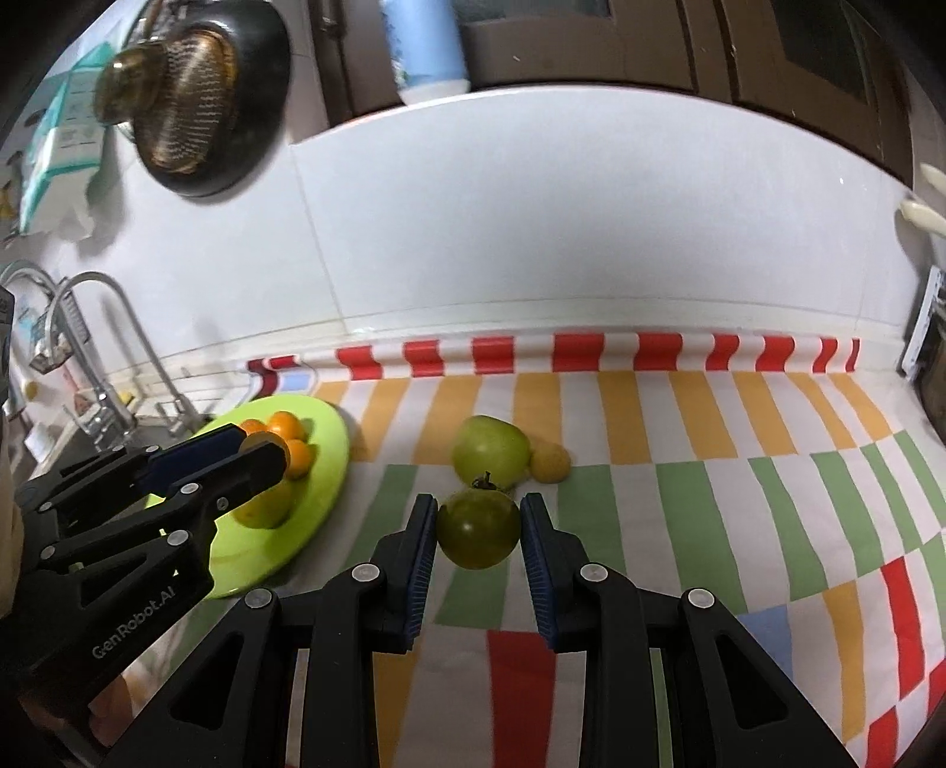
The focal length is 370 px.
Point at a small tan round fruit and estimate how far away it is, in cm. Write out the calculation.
Position in the image: (550, 465)
Edges: (531, 459), (570, 468)
Size in the image = √((570 − 531)² + (468 − 459)²) = 40 px
Real size ≈ 2.6 cm
Distance = focal length × real size ÷ size in the image = 370 × 2.6 ÷ 40 = 24.1 cm
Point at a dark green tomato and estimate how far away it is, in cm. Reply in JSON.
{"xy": [478, 523], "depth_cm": 10.6}
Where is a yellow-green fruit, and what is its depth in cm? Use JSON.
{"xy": [267, 510], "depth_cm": 20.3}
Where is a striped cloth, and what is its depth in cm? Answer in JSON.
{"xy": [757, 478], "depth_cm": 19.6}
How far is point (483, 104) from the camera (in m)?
0.20
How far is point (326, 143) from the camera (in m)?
0.23
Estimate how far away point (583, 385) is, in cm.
30.1
